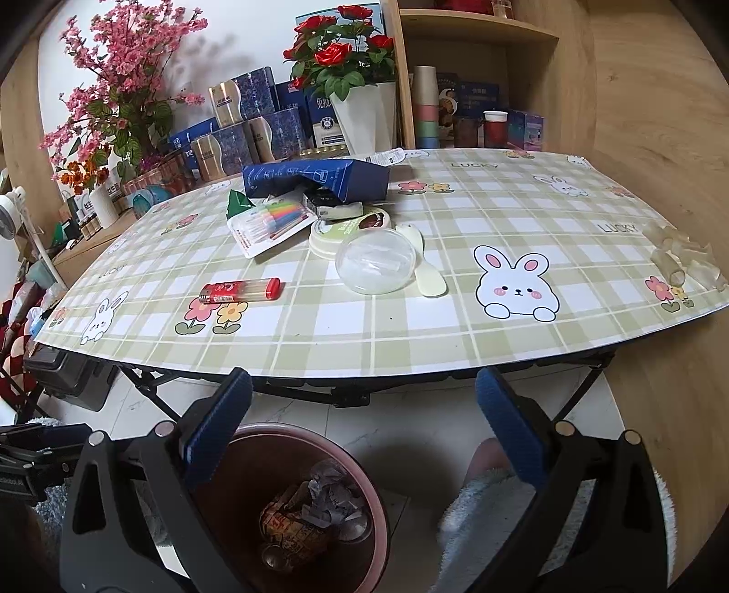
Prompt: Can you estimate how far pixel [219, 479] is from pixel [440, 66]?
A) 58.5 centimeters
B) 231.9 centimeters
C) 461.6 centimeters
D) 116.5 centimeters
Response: D

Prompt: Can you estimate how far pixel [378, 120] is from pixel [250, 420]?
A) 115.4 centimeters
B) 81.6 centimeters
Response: B

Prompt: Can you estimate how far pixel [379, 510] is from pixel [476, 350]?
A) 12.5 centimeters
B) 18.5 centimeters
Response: B

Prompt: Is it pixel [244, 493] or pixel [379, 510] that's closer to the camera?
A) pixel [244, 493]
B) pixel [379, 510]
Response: B

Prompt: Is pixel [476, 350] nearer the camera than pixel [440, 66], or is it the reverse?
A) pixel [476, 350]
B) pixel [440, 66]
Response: A

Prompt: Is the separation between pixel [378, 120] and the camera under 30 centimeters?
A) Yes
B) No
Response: B

